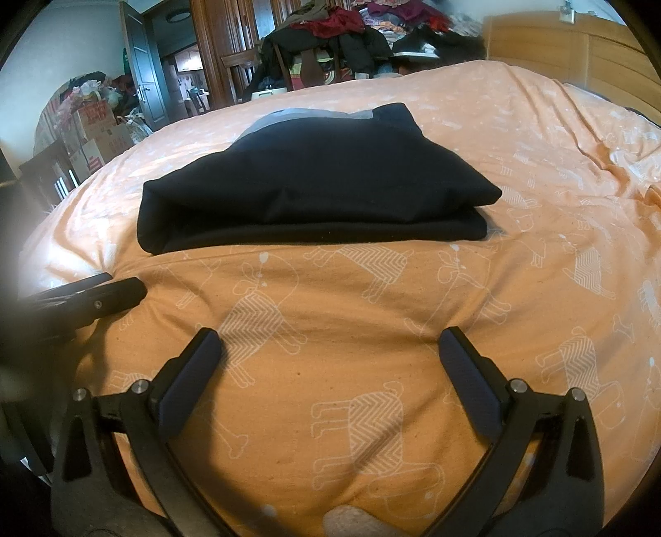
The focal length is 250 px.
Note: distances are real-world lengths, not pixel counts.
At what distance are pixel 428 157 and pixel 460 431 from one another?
162mm

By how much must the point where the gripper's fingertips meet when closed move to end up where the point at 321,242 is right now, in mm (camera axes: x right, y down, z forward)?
(-3, -46, 16)

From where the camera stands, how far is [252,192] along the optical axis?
0.150 m

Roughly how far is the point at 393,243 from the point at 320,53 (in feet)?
5.332

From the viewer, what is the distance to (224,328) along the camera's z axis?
10.7 cm

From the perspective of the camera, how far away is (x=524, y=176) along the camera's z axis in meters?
0.178

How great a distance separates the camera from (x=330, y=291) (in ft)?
0.372

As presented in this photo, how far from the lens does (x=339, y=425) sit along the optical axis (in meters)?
0.075

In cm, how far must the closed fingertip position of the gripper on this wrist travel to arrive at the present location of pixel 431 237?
7.5

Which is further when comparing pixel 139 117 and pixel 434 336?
pixel 139 117

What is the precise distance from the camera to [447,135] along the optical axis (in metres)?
0.275

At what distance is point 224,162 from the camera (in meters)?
0.173

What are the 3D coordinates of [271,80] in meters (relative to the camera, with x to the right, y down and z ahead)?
(-0.345, -1.143, 1.289)

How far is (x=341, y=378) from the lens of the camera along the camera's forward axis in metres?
0.089

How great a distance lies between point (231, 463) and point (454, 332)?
100 mm

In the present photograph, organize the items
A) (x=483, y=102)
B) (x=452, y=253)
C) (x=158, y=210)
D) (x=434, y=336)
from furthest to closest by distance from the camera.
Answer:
1. (x=483, y=102)
2. (x=158, y=210)
3. (x=452, y=253)
4. (x=434, y=336)

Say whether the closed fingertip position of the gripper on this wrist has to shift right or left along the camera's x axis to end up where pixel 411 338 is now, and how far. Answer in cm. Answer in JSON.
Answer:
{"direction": "right", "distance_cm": 3.4}

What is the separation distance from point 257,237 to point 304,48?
1.548m

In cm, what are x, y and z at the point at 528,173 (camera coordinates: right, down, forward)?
(20.3, -8.6, 18.1)

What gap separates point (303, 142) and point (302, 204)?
0.297ft

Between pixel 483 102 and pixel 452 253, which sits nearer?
pixel 452 253

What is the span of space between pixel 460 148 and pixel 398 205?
174 millimetres

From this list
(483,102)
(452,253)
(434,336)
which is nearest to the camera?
(434,336)

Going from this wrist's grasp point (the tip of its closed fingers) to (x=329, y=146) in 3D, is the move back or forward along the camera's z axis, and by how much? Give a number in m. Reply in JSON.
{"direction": "forward", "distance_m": 0.064}

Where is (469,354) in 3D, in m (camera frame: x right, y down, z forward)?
(0.050, 0.033, 0.074)

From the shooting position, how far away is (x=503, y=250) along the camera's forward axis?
11.6cm
